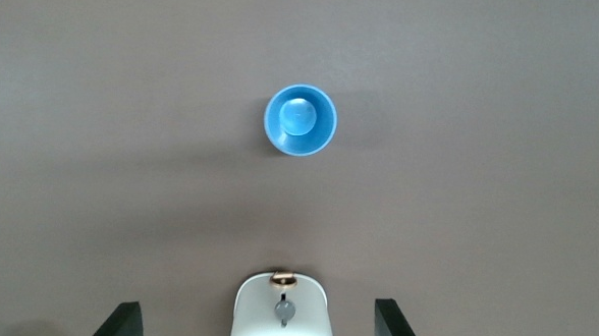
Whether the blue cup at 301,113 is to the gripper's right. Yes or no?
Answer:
yes
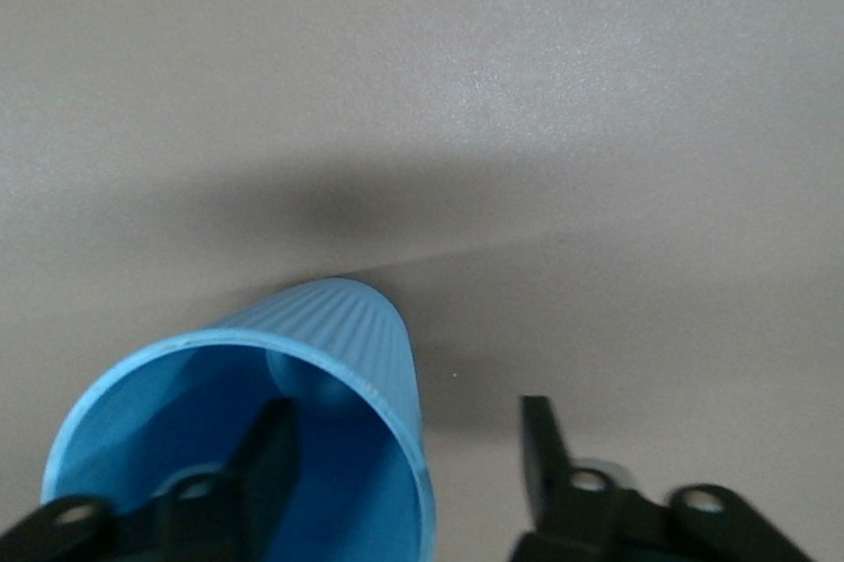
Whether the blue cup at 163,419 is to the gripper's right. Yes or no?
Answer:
no
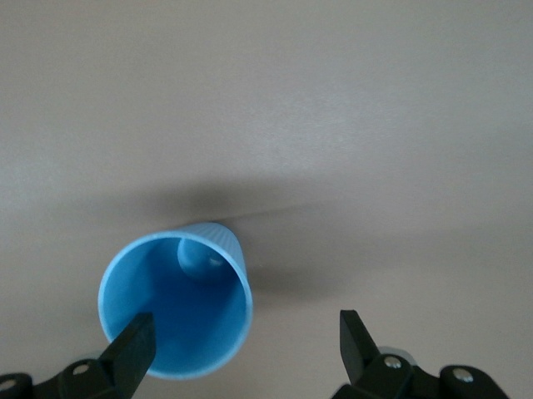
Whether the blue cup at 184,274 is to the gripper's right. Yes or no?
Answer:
no
